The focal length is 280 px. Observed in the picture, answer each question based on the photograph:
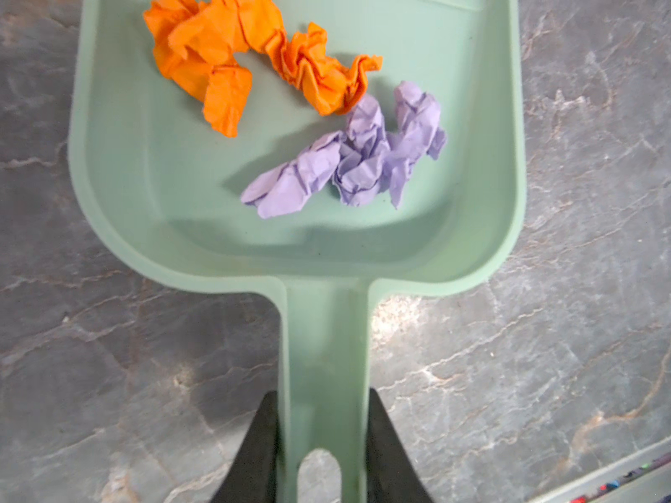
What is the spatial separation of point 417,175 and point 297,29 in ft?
0.24

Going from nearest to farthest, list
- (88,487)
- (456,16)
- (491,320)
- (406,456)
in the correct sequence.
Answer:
(406,456)
(88,487)
(456,16)
(491,320)

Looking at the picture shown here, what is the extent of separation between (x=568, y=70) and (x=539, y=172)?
4.8cm

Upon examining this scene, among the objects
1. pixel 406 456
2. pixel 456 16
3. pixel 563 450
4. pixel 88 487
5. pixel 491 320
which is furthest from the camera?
pixel 563 450

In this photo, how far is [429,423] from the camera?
0.14 meters

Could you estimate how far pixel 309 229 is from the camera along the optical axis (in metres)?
0.11

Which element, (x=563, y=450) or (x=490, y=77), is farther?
(x=563, y=450)

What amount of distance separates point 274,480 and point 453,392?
4.39 inches

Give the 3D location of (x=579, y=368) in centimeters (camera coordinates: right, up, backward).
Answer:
(13.4, -6.0, -16.9)

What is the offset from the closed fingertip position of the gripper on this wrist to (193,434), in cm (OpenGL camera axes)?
(-5.0, -2.0, -1.7)

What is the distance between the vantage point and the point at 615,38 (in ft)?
0.49

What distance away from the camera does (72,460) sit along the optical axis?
10.0 centimetres

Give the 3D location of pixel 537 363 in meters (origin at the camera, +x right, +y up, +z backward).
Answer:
(0.106, -0.055, -0.159)

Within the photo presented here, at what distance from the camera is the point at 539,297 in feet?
0.51

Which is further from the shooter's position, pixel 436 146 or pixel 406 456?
pixel 436 146

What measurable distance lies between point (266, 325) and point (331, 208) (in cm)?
5.2

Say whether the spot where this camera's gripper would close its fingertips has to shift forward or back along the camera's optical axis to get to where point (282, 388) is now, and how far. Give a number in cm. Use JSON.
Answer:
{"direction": "back", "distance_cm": 1.8}

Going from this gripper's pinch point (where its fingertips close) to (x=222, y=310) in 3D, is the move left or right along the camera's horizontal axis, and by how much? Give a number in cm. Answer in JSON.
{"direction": "left", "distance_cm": 3.7}

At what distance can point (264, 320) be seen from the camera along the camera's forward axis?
11.5 cm

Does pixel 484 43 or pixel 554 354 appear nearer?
pixel 484 43

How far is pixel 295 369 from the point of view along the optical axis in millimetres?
79

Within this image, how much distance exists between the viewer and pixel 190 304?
0.349 feet

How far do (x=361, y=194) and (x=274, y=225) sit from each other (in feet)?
0.12

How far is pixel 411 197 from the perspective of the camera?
0.12 meters

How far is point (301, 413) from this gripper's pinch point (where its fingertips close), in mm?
17

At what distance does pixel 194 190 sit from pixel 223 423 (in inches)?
3.51

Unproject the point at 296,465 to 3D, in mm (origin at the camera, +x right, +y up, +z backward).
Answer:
(-11, -55, -78)
